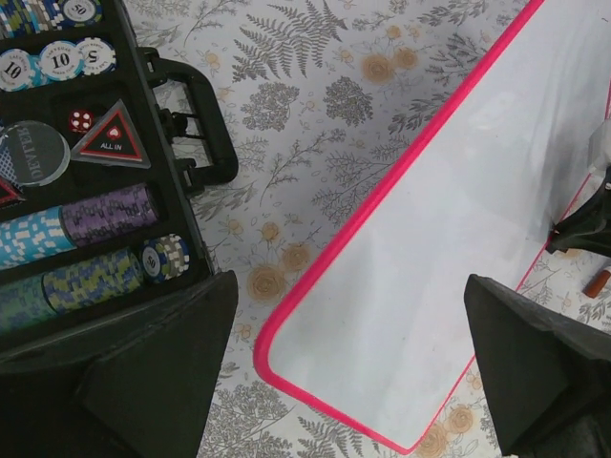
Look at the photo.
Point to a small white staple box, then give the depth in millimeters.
I can't answer that: there isn't a small white staple box in the photo.
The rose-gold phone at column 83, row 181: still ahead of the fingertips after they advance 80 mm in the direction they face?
I can't tell, because I don't see any rose-gold phone.
